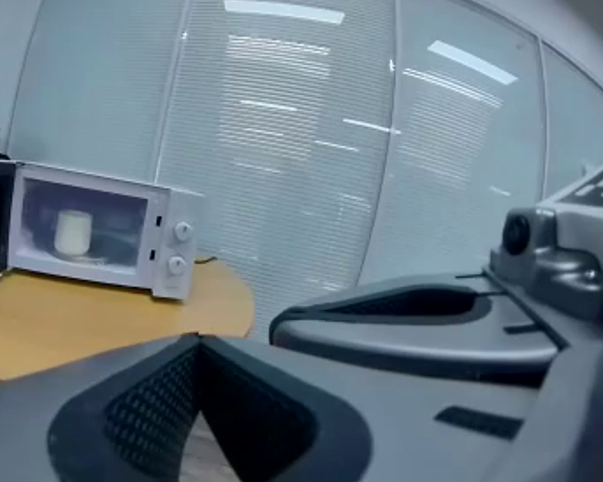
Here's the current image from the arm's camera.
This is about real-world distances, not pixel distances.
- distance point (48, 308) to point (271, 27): 149 centimetres.
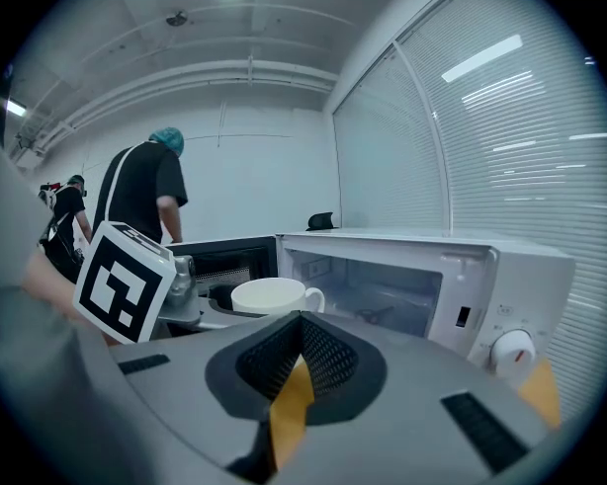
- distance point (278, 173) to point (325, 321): 191 centimetres.
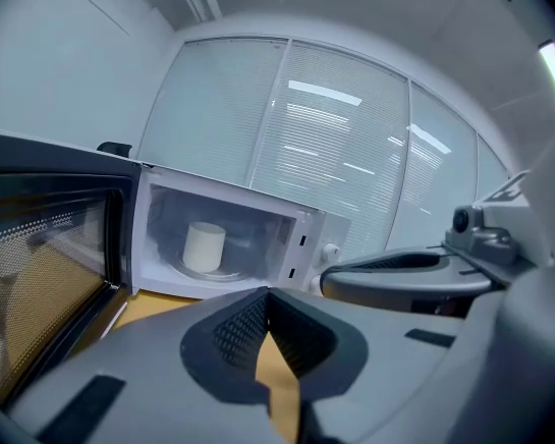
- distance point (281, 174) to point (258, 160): 19 centimetres.
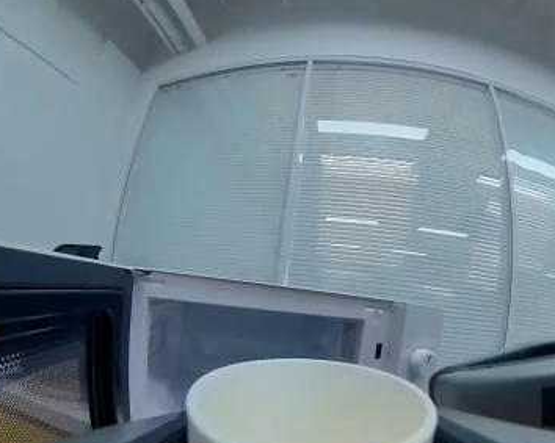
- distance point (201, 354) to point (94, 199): 156 centimetres.
